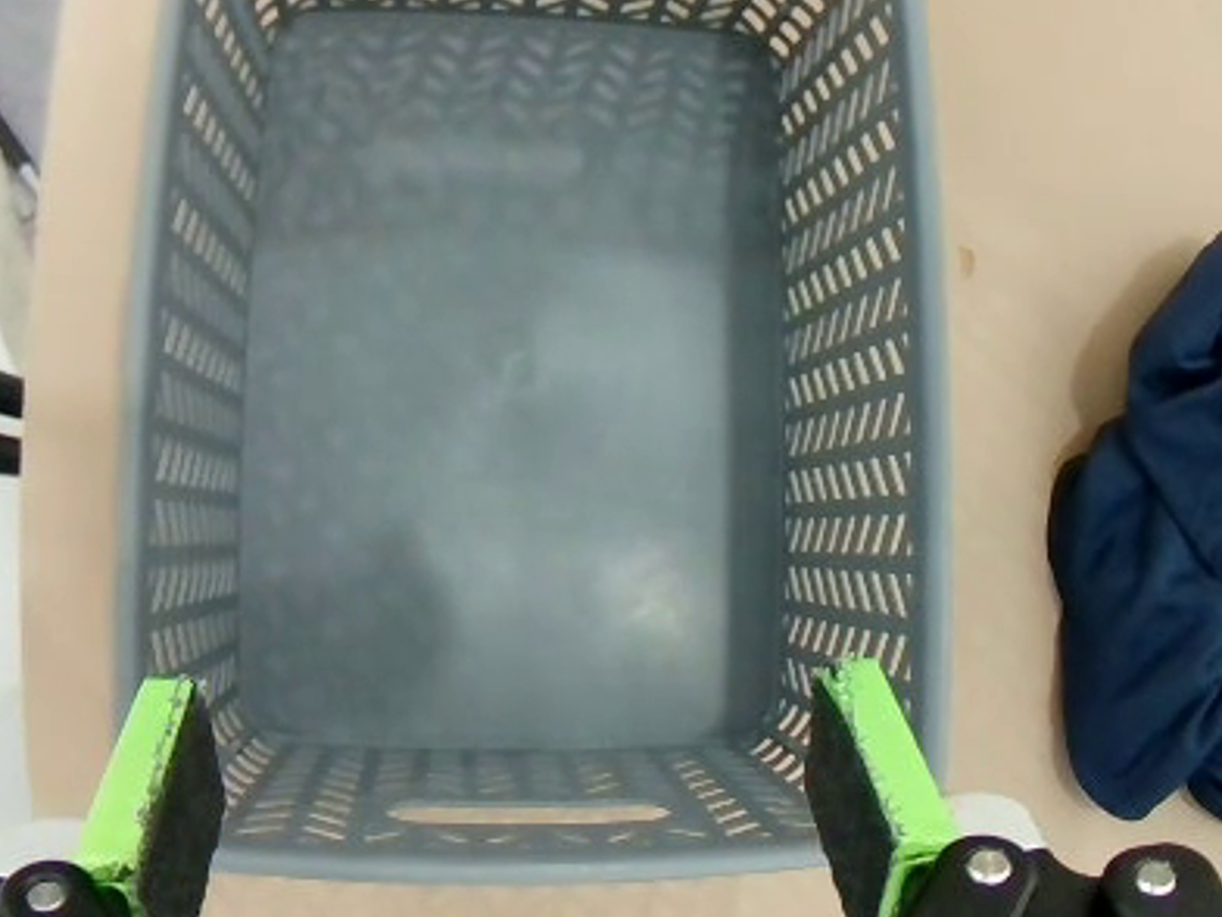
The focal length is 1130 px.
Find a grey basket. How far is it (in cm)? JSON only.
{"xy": [534, 435], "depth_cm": 41.5}
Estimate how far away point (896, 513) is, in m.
0.325
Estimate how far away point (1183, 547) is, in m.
0.409
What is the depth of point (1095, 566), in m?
0.420
